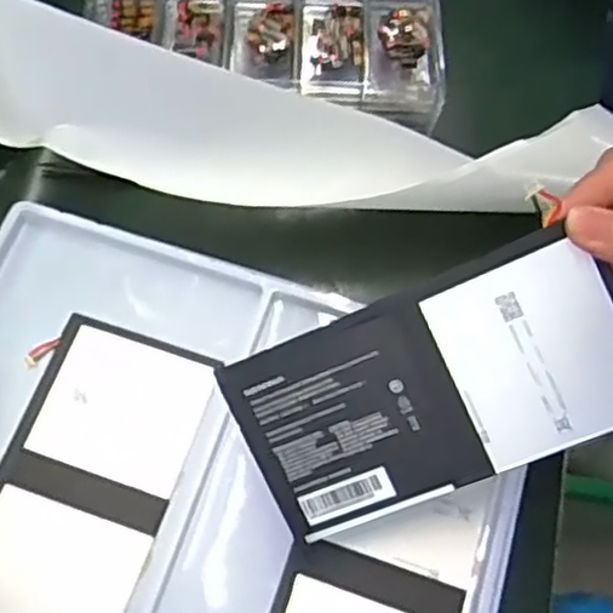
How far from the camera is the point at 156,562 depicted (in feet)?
1.33

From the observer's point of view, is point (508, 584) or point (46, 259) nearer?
point (508, 584)

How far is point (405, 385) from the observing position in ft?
1.12

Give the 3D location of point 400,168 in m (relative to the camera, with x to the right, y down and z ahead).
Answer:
(0.051, -0.075, 0.421)

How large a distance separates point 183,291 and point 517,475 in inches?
8.32

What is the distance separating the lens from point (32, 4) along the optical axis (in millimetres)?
342

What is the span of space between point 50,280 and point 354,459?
21.6 centimetres

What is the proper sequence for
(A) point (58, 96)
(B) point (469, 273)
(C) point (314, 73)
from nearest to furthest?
(B) point (469, 273)
(A) point (58, 96)
(C) point (314, 73)

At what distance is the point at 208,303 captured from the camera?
1.496 ft

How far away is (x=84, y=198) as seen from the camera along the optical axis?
478mm

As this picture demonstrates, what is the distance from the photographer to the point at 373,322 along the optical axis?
1.105ft

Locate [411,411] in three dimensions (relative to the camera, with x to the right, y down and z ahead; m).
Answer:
(0.045, 0.045, 0.343)

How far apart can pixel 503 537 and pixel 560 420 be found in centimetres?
10.4

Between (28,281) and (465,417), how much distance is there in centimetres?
26.3

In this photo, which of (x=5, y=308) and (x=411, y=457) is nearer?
(x=411, y=457)

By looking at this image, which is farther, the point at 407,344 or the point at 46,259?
the point at 46,259

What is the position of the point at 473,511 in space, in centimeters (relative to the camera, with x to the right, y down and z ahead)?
(8.7, 10.6, 41.4)

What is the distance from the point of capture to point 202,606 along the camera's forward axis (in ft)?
1.31

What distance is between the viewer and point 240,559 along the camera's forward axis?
1.328ft

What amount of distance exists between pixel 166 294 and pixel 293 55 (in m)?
0.16

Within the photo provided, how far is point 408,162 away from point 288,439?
0.16 m

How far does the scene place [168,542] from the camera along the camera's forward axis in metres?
0.41

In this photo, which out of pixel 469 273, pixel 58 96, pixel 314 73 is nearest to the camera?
pixel 469 273
